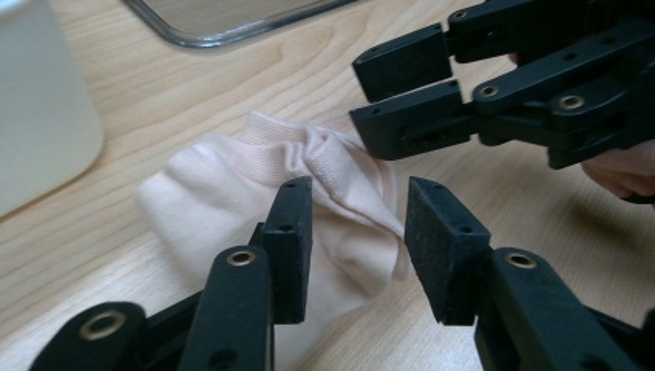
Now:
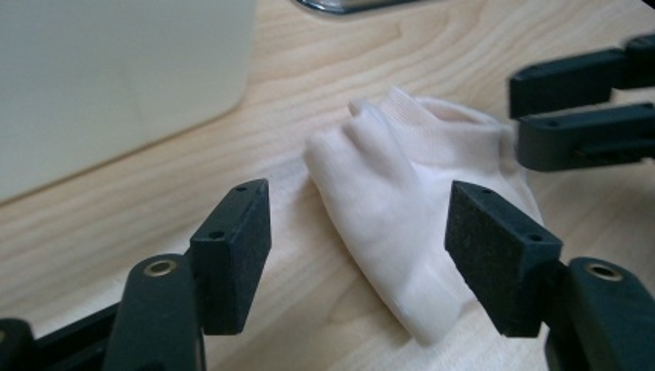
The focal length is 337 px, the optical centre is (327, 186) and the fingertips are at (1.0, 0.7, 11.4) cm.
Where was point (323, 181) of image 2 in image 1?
[155, 225]
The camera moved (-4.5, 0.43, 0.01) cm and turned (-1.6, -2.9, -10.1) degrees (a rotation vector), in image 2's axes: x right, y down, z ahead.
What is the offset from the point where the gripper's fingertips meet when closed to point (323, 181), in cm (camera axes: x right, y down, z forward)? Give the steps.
Same point in image 1: (155, 225)
Lens distortion: small
Corrected for the turn = (155, 225) rotated by (1.6, 2.9, 10.1) degrees = (173, 186)
Shift in x = 173 - 323 = -150 px
Pixels from centre = 173 - 327 = -154 px
Depth = (focal length * move right - pixels from centre * move ahead) / shift = (337 * (-4.5) - (-154) * 0.01) / (-150) = (-1516.5 - (-1.54)) / (-150) = -1514.96 / (-150) = 10.1 cm
Right of the camera = (x - centre x) * depth / focal length = (323 - 327) * 10.1 / 337 = -0.1 cm
Down from the camera = (y - centre y) * depth / focal length = (181 - 186) * 10.1 / 337 = -0.1 cm
Offset = (right, down, depth) - fingertips = (-0.1, -0.1, 10.1) - (1.0, 0.7, 11.4) = (-1.1, -0.8, -1.3) cm
Is that point where the fingertips would close? maybe
